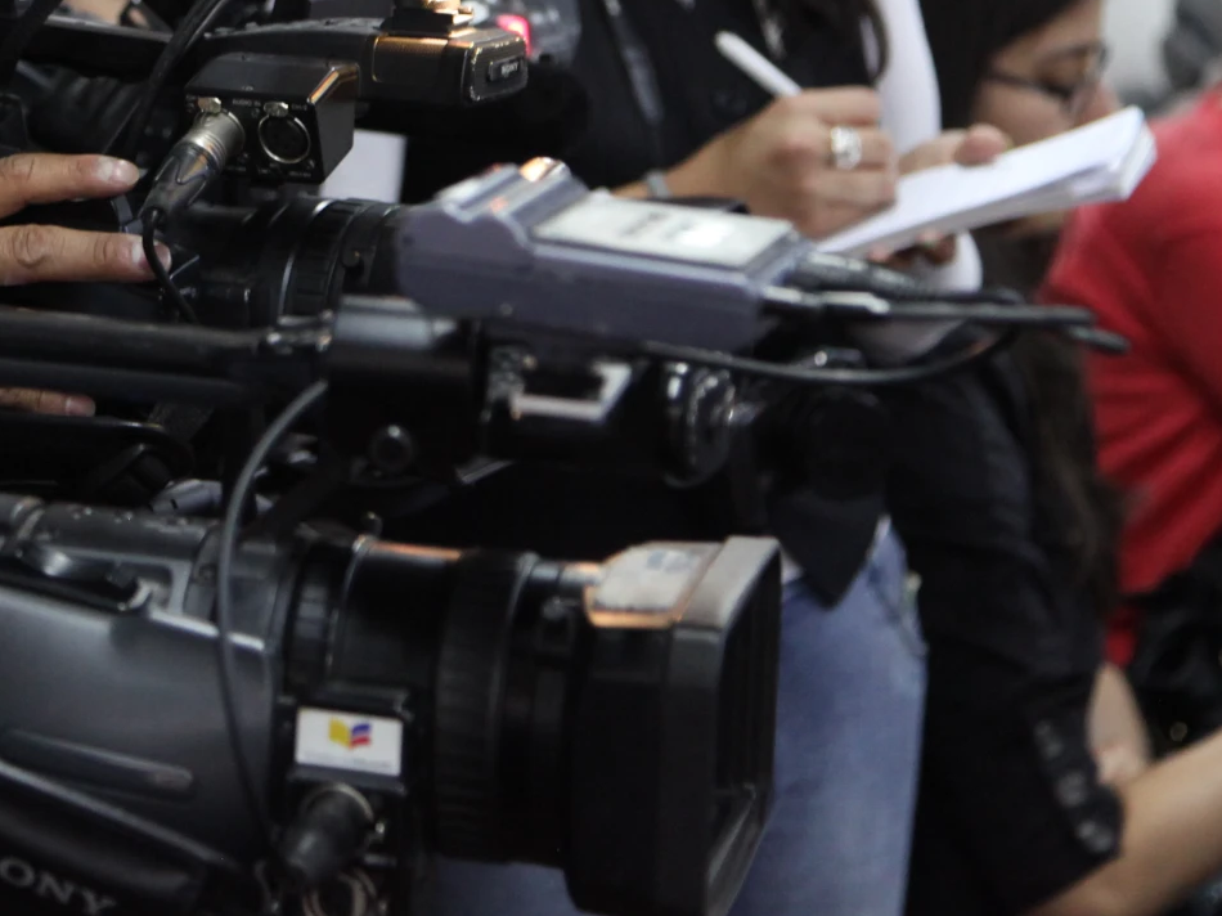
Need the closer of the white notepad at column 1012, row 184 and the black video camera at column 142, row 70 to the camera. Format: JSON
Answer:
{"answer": "black video camera"}
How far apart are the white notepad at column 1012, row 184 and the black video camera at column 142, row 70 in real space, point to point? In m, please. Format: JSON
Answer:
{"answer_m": 0.66}
